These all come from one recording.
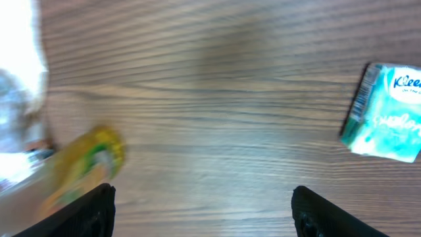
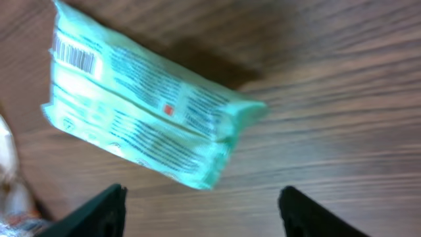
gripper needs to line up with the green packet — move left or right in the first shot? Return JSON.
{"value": "right"}
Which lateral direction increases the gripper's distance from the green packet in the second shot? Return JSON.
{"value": "right"}
